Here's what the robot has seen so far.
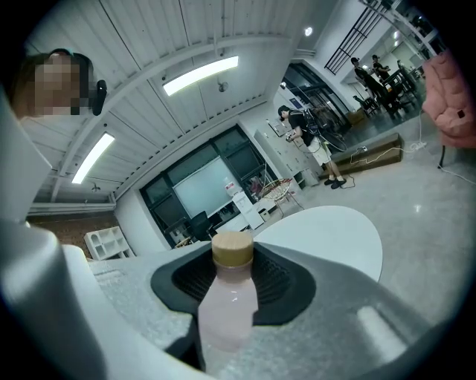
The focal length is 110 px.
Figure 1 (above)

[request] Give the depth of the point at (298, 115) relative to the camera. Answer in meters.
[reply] 1.41 m.
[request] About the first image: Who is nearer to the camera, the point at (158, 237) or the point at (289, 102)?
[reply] The point at (158, 237).
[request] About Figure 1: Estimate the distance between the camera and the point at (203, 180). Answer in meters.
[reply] 2.97 m.
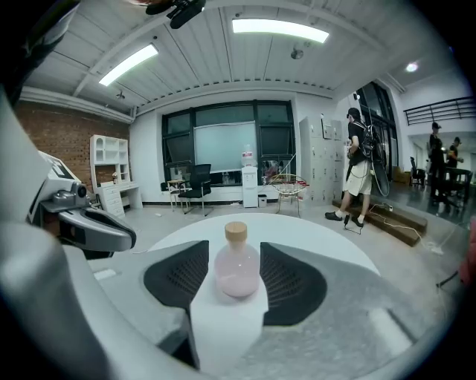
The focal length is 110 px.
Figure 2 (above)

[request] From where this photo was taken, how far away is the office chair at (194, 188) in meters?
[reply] 2.28 m.
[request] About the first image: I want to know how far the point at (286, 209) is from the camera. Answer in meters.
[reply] 2.20 m.
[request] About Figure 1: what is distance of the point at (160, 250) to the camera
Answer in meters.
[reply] 2.41 m.
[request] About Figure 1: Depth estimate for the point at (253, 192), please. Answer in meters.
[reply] 2.98 m.
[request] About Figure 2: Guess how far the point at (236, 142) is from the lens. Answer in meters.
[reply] 2.68 m.
